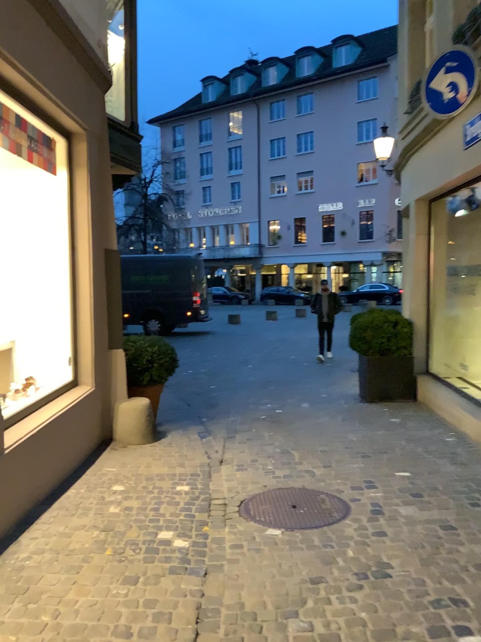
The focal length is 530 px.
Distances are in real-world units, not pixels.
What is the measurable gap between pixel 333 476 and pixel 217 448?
121 cm

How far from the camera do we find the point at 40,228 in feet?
16.1

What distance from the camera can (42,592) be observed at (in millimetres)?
2486

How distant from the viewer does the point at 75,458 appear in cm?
432

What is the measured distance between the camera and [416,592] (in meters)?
2.44

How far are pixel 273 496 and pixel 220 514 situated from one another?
0.46m

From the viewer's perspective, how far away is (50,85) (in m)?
3.81

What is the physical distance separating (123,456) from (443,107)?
3956 millimetres

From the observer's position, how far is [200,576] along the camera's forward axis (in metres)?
2.64

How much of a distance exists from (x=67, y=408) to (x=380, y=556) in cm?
253

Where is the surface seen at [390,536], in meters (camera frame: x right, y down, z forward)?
(0.85, 1.25, 3.00)

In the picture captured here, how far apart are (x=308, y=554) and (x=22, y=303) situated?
3268mm

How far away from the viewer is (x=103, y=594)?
2486 mm

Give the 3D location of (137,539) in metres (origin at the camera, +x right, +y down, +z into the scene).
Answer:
(-0.58, 1.29, 3.05)

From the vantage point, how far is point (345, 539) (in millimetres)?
3000

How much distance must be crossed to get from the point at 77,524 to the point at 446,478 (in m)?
2.57

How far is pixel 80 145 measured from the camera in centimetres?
482

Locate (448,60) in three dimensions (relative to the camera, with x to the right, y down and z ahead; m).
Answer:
(1.66, -2.01, 4.23)
